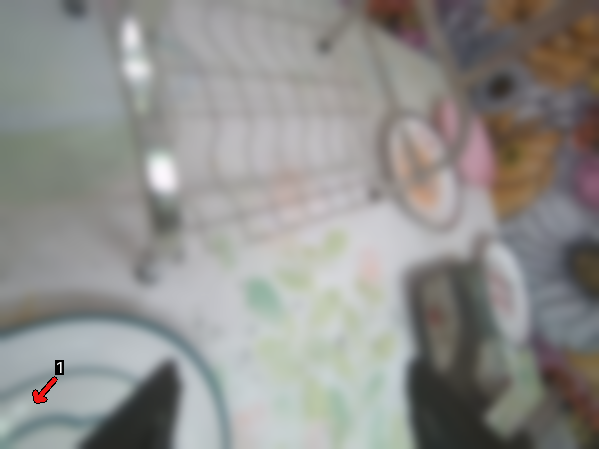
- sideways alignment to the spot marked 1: left: 0.16 meters
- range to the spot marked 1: 0.18 meters
